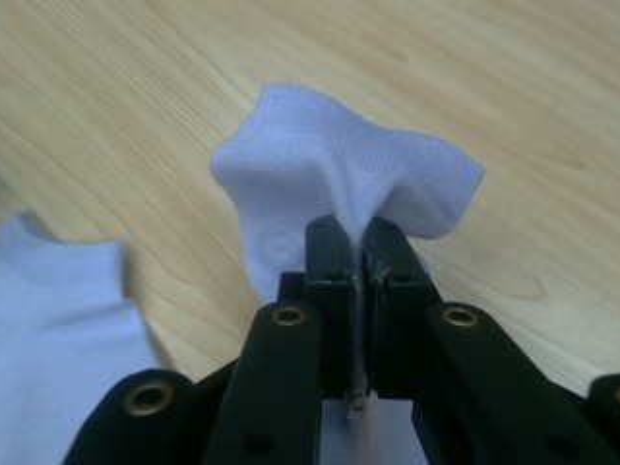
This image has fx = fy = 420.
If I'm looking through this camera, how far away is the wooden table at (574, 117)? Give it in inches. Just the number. 7.9
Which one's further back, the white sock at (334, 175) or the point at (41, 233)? point at (41, 233)
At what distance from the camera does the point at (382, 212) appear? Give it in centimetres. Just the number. 10.2
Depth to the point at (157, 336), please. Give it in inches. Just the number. 6.6
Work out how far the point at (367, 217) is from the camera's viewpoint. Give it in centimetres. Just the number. 9.7
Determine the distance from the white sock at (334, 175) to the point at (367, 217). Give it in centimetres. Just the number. 1.2
